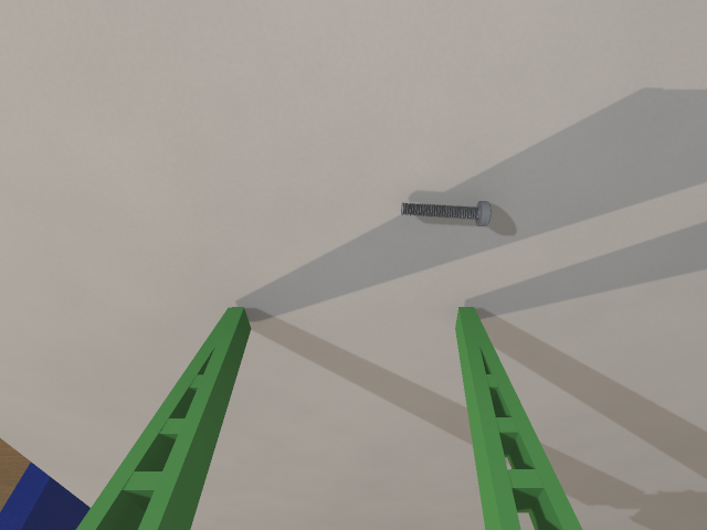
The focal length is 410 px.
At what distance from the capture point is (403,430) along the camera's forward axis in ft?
0.560

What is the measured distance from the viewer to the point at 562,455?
0.600ft

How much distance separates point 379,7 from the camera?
6.8 cm

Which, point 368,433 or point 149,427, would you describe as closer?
point 149,427

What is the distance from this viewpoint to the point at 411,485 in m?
0.213

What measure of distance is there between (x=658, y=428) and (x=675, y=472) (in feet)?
0.184

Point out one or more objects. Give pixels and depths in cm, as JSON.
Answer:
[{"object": "bolt", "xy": [451, 211], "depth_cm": 9.0}]

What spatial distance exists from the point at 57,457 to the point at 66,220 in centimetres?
15.2

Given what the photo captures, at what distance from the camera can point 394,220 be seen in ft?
0.320

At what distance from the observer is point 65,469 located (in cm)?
21.0

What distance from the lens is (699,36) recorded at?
6.6cm

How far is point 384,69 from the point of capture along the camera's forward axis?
0.075m

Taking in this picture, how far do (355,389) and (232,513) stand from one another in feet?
0.522

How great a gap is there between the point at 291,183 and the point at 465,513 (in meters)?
0.239

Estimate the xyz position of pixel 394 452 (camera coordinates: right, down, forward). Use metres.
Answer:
(0.020, 0.085, 0.186)

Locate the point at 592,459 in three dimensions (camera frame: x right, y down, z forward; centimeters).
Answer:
(11.4, 9.2, 18.5)
